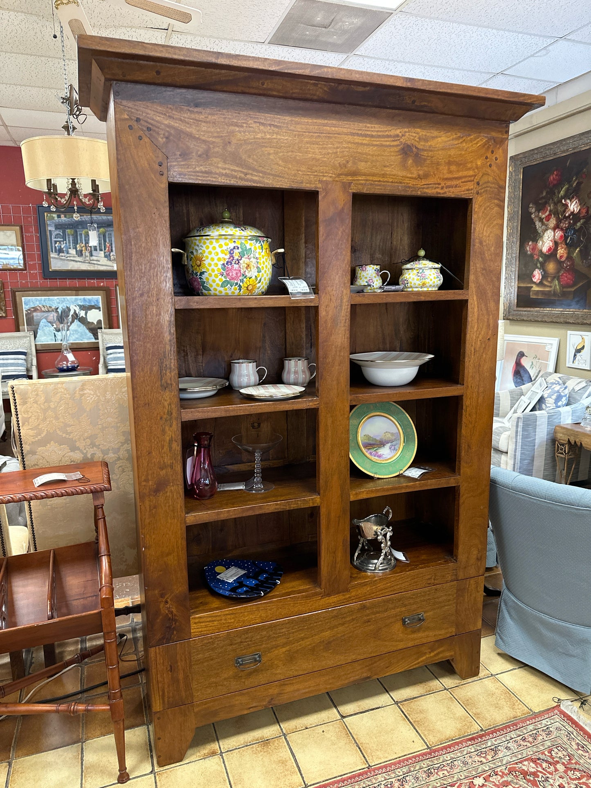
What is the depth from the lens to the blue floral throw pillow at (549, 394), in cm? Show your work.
Opposite edges: (558, 379), (540, 410)
Physical span across the line of sight ≈ 25.8 cm
Span in pixels = √((558 − 540)² + (410 − 379)²) = 36 px
Focal length ≈ 540 px
Depth = focal length × physical span / span in pixels = 540 × 25.8 / 36 = 387.0 cm
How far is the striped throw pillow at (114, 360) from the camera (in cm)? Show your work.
Opposite edges: (114, 343), (116, 373)
Physical span across the line of sight ≈ 30.3 cm
Span in pixels = √((116 − 114)² + (373 − 343)²) = 30 px
Depth = focal length × physical span / span in pixels = 540 × 30.3 / 30 = 545.4 cm
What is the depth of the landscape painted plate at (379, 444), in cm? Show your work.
Opposite edges: (382, 401), (382, 477)
Physical span across the line of sight ≈ 27.6 cm
Span in pixels = 477 − 401 = 76 px
Depth = focal length × physical span / span in pixels = 540 × 27.6 / 76 = 196.1 cm
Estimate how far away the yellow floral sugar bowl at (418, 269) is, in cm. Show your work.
Opposite edges: (399, 278), (443, 278)
Physical span across the line of sight ≈ 14.8 cm
Span in pixels = 443 − 399 = 44 px
Depth = focal length × physical span / span in pixels = 540 × 14.8 / 44 = 181.6 cm
